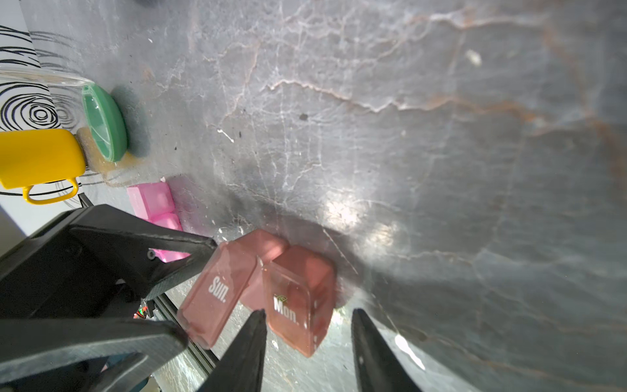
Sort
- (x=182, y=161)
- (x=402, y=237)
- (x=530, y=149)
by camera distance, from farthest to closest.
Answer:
1. (x=182, y=161)
2. (x=402, y=237)
3. (x=530, y=149)

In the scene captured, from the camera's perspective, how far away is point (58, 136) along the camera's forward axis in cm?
36.6

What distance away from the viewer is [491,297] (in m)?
0.068

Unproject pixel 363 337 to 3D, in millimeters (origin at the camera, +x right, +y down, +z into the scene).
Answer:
(19, 47, 76)

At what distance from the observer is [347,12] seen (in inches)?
2.79

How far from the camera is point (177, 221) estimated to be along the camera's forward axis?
20.6 cm

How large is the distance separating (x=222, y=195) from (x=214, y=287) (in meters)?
0.065

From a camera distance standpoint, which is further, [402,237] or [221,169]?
[221,169]

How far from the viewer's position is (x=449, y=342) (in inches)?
3.14

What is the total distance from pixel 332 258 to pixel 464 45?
8.4 centimetres

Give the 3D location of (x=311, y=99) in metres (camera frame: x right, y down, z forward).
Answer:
(0.001, -0.035, 0.088)

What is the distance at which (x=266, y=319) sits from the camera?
10.8 centimetres

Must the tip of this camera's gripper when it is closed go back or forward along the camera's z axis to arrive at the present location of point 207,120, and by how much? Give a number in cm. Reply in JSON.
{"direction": "forward", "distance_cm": 4.0}

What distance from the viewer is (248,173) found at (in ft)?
0.409

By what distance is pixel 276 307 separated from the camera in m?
0.101

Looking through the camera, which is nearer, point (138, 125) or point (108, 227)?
point (108, 227)

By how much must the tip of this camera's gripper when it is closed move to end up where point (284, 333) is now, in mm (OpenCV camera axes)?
(-11, 9, 6)

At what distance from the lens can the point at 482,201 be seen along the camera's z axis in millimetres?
63

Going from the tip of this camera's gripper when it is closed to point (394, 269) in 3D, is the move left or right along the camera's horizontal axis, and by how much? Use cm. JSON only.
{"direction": "right", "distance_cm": 3.3}

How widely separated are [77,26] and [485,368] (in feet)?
1.335

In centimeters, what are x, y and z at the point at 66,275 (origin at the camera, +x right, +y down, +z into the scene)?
(-13.0, 4.0, 11.7)

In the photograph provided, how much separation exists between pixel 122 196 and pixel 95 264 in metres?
0.227

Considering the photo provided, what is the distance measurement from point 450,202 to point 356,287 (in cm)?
5.3

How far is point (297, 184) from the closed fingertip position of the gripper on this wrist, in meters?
0.056

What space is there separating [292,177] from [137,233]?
0.098 meters

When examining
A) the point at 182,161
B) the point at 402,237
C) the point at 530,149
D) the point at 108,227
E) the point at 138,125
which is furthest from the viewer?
the point at 138,125

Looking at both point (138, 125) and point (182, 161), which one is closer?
point (182, 161)
